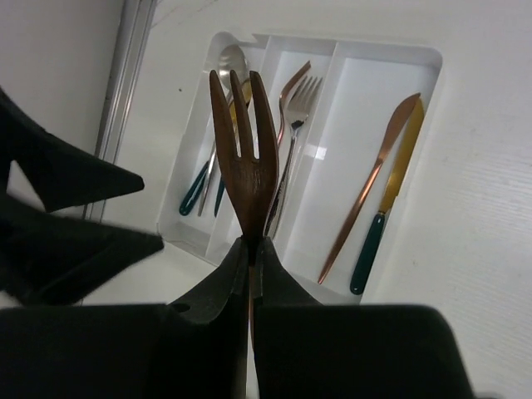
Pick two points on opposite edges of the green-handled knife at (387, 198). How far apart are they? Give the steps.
Real size ≈ 19.4 cm
Endpoints: (354, 293), (421, 103)
Apparent size = √((421 - 354)² + (293 - 103)²) = 201 px
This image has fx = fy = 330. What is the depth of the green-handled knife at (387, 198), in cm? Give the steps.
Distance = focal length × real size / apparent size = 330 × 19.4 / 201 = 31.9 cm
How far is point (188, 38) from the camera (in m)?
0.461
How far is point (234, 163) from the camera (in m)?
0.130
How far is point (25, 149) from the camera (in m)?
0.219
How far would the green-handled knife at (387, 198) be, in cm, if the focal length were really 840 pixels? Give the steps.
Distance = focal length × real size / apparent size = 840 × 19.4 / 201 = 81.1 cm
